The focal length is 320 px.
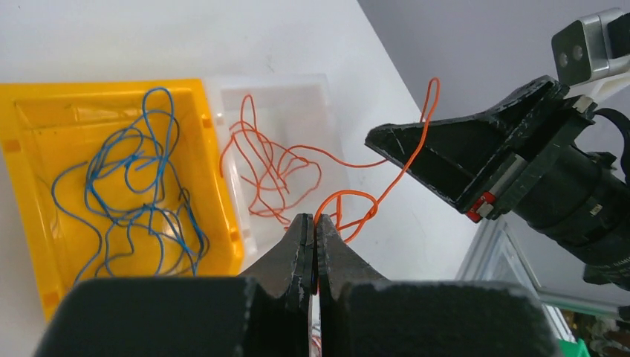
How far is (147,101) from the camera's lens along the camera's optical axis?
0.761 ft

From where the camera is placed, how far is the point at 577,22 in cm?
21.1

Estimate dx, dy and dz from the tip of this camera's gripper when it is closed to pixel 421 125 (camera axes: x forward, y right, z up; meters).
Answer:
(0.087, 0.077, 0.059)

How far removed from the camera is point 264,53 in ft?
1.202

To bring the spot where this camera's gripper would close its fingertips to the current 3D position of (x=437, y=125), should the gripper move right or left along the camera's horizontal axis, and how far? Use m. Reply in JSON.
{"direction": "right", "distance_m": 0.087}

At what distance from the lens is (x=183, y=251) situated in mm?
288

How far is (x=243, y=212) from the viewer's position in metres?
0.253

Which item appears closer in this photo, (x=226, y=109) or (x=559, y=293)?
(x=226, y=109)

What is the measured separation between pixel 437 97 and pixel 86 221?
50.7 cm

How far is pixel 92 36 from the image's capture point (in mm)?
268

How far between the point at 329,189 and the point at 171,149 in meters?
0.155

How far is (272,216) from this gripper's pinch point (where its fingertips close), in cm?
20.8

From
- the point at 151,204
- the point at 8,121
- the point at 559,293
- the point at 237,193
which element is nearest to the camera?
the point at 8,121

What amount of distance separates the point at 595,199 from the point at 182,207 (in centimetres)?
31.5

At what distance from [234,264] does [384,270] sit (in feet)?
0.841

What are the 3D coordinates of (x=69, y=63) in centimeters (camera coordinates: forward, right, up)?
(25.7, -20.2, 9.5)

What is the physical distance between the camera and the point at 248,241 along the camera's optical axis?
0.254 meters

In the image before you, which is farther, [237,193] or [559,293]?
[559,293]

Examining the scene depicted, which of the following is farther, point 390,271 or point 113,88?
point 390,271

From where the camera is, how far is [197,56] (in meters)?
0.320

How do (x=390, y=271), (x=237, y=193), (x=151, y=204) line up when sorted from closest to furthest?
1. (x=237, y=193)
2. (x=151, y=204)
3. (x=390, y=271)

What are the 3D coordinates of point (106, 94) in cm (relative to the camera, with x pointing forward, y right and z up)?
(20.5, -13.7, 5.6)

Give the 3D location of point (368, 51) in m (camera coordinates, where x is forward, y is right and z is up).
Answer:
(0.468, 0.071, 0.188)

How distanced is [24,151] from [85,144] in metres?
0.082

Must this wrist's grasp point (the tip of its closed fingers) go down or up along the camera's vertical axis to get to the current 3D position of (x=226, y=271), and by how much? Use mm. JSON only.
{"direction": "down", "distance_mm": 55}

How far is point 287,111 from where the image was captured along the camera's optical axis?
360 millimetres
